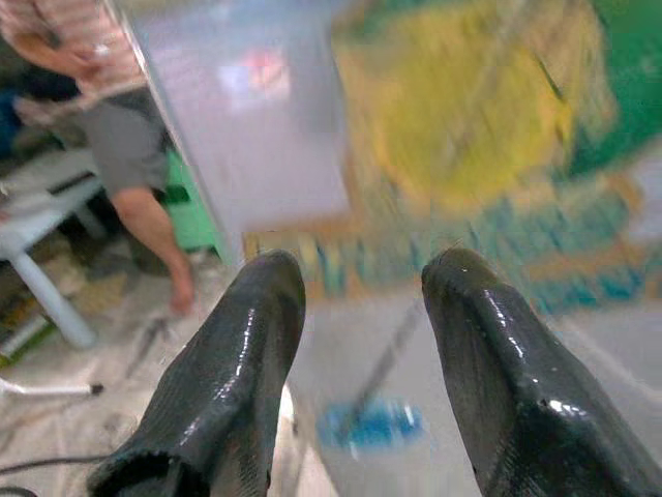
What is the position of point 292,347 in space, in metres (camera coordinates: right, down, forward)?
(-0.007, 0.020, 0.080)

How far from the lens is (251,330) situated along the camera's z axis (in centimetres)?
6.5

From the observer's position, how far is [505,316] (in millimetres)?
65

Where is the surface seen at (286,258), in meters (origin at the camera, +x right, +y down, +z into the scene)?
(-0.010, 0.003, 0.092)

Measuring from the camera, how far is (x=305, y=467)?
90.2 cm

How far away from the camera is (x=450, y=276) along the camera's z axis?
0.083 metres

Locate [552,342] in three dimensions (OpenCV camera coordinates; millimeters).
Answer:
(33, 14, 62)

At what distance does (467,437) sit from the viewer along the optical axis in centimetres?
7.9

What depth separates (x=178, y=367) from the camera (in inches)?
2.44

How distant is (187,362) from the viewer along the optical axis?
6.1 cm

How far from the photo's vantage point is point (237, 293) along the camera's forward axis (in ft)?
0.237

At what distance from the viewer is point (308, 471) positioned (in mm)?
899
